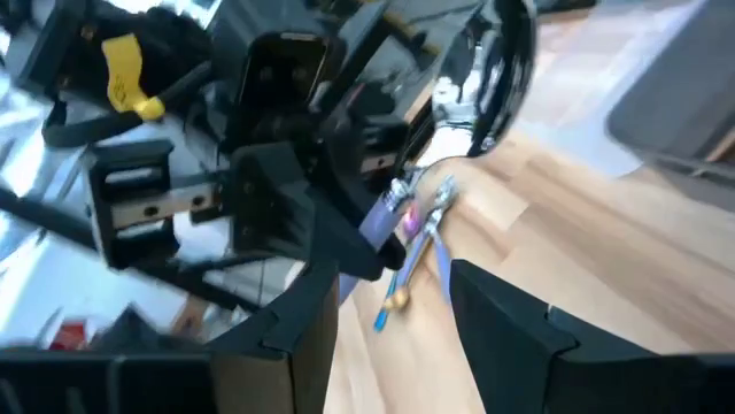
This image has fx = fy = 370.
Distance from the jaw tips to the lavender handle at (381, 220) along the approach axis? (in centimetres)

around 6.0 cm

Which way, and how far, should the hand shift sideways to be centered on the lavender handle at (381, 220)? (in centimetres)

left 0.2 cm

